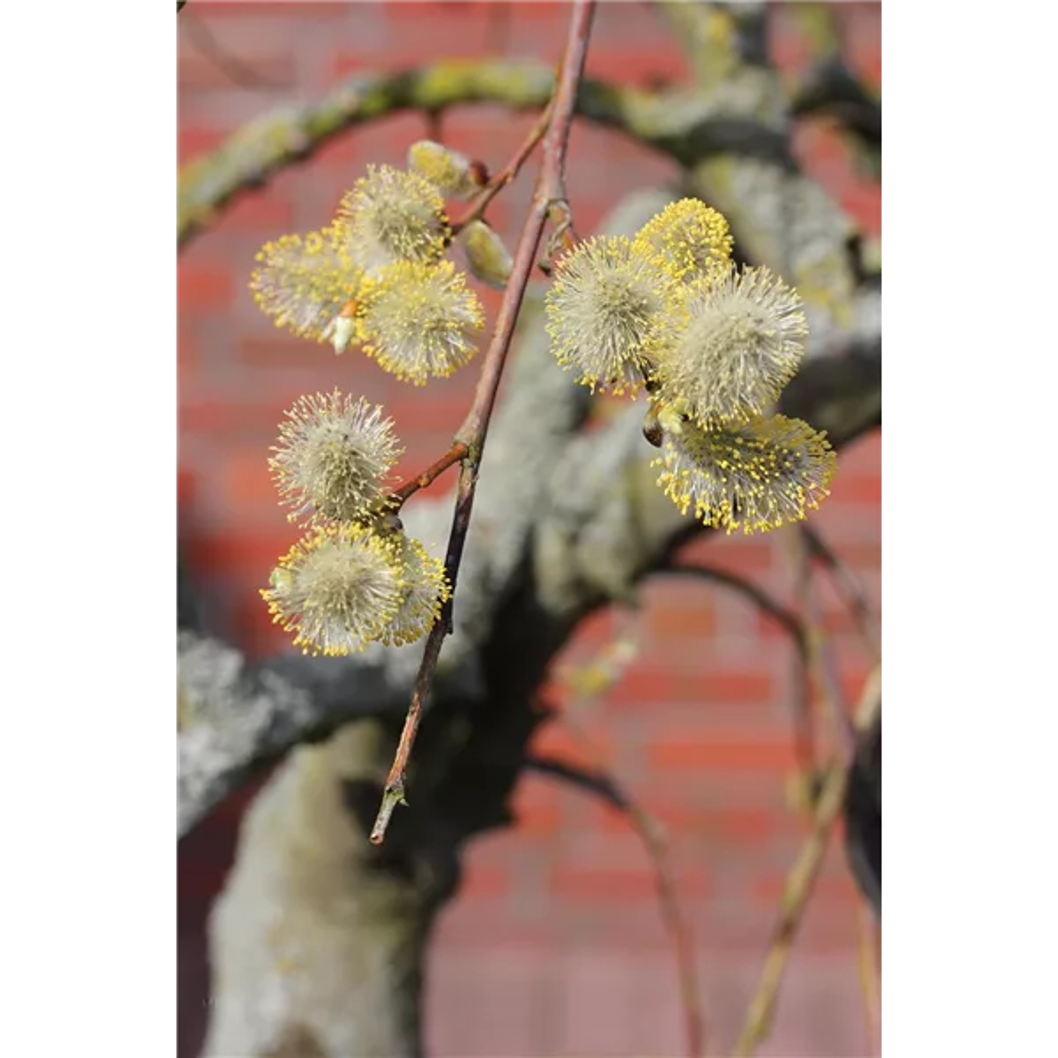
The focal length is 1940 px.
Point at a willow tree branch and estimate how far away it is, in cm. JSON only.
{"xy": [434, 97], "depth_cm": 98.7}
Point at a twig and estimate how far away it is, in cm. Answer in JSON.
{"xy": [803, 886], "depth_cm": 96.2}
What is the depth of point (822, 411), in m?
0.95
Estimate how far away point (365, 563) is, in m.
0.62
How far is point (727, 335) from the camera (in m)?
0.61
